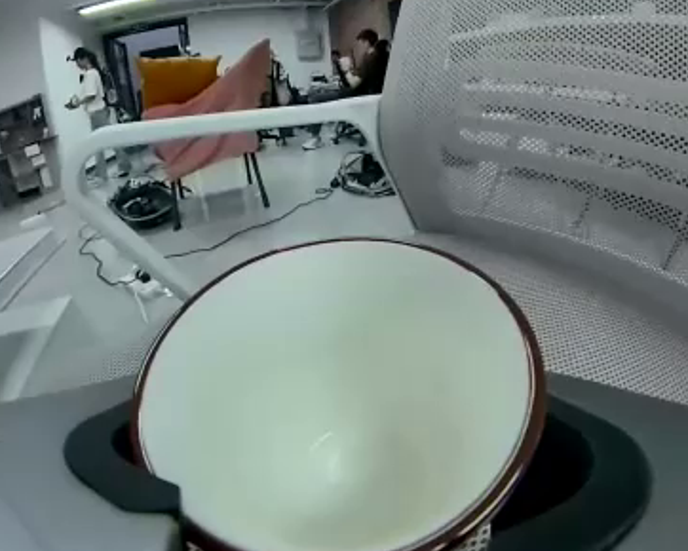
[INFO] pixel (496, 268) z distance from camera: 22.6 cm
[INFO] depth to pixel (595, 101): 12.8 cm
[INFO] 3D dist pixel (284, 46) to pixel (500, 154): 598.5 cm
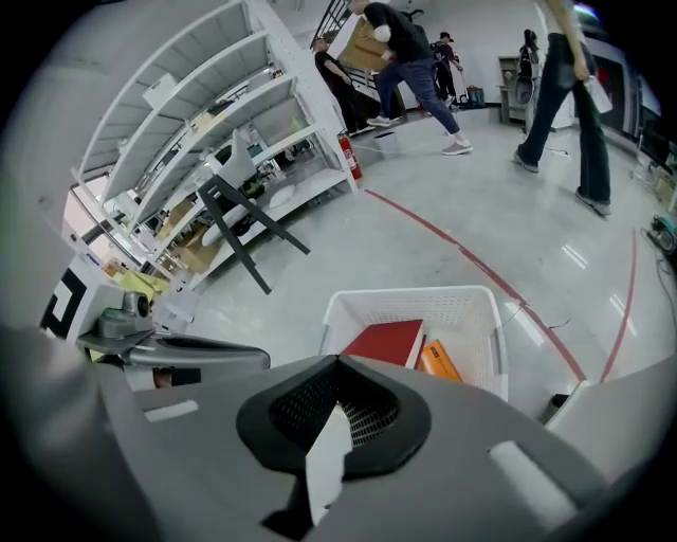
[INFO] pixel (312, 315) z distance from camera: 67.0 cm
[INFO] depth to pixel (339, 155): 105.3 cm
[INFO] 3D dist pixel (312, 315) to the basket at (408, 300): 43.7 cm
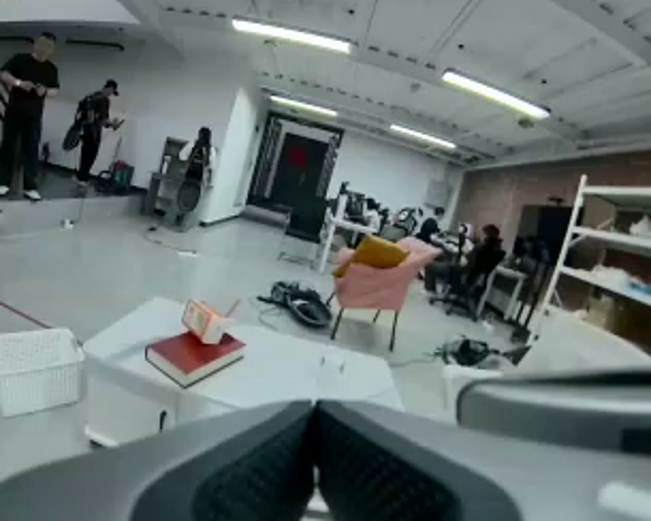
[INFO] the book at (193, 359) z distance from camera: 85.2 cm
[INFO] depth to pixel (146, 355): 84.4 cm
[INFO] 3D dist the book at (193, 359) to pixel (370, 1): 318.7 cm
